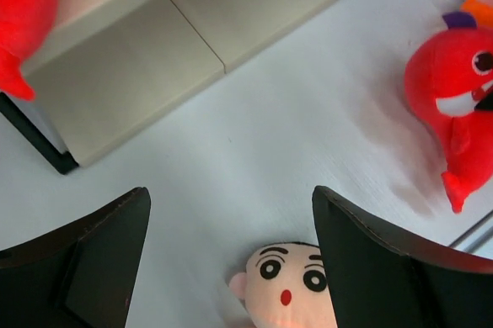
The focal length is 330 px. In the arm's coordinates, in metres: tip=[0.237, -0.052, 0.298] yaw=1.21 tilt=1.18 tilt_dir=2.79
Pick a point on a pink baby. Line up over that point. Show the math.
Pink baby: at (282, 287)
Spot straight below the gripper: (234, 235)
Offset right in the picture ≈ 0.047 m
Offset up in the picture ≈ -0.054 m
Picture right, in the arm's axes = (cos(yaw), sin(yaw)) = (cos(1.21), sin(1.21)) = (0.353, 0.936)
Picture up, in the arm's axes = (-sin(yaw), cos(yaw)) = (-0.936, 0.353)
Move = offset right * picture right + offset up * picture up = 0.047 * (0.353, 0.936) + (-0.054) * (-0.936, 0.353) = (0.067, 0.025) m
New position = tip + move = (0.237, -0.052) + (0.067, 0.025) = (0.304, -0.027) m
Distance to move = sqrt(0.067^2 + 0.025^2) = 0.072 m
Lined up to begin with (within 0.02 m)? 0.072 >= 0.02, so no
